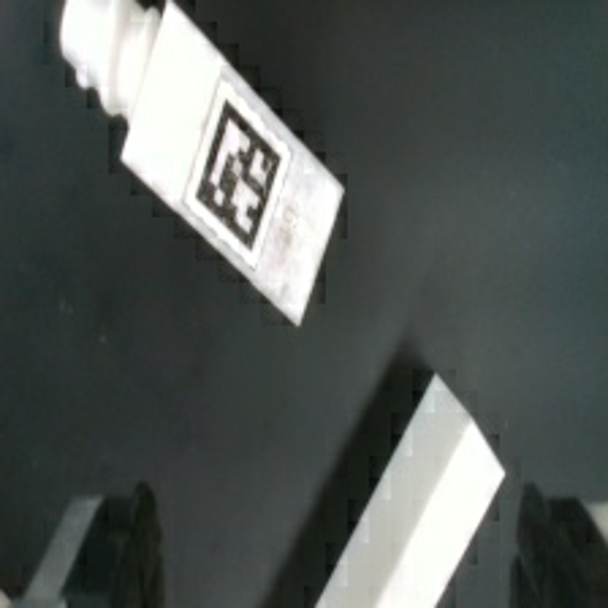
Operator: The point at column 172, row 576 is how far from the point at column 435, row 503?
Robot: As the crow flies, the point at column 435, row 503 to the point at column 172, row 576 is 107 mm.
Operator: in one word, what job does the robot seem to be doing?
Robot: assembly
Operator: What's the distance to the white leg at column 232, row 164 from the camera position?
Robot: Measured from the camera, the white leg at column 232, row 164 is 133 mm away.
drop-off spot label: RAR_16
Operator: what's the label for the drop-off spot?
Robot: it's RAR_16
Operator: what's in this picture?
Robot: two long white pieces, one with a threaded end and a square black-and-white marker, with parts of a gripper at the bottom edge.
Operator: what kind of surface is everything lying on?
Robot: it's a plain, dark grey surface.
